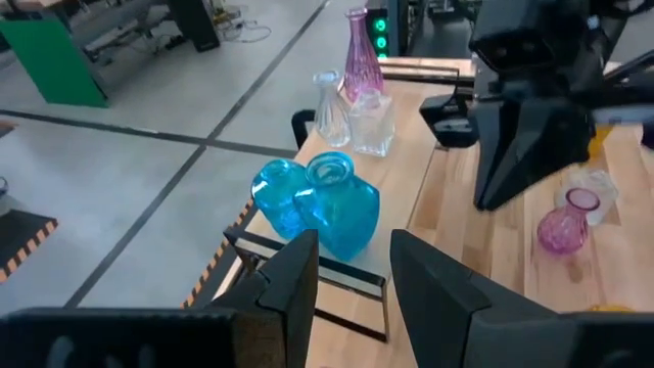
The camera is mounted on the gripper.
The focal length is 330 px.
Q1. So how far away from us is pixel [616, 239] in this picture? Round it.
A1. about 49 centimetres

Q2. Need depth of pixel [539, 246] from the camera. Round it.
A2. about 51 centimetres

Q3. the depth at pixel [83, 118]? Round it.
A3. about 281 centimetres

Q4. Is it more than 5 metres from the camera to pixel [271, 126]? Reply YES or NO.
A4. NO

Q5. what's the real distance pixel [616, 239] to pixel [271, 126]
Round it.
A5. about 204 centimetres

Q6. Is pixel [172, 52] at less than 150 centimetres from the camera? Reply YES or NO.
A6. NO

